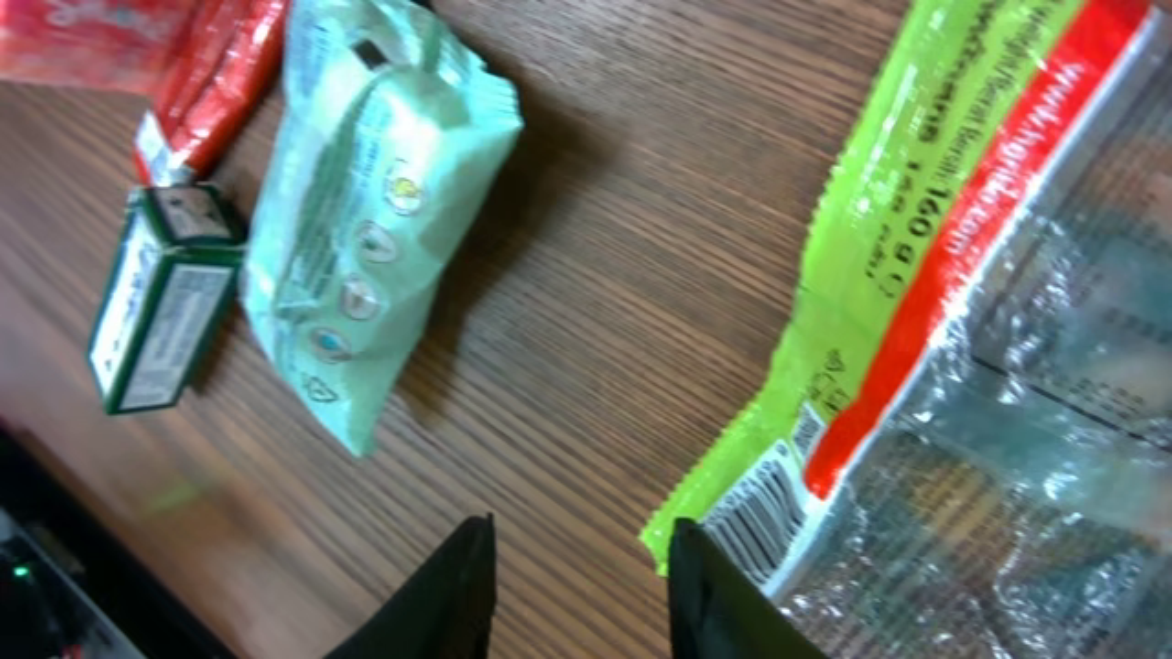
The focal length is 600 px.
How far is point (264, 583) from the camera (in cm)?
26.4
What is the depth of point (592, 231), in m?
0.152
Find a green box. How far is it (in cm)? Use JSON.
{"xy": [180, 253], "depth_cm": 19.0}
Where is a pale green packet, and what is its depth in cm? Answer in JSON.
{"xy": [400, 125], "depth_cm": 13.0}
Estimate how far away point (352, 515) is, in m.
0.223
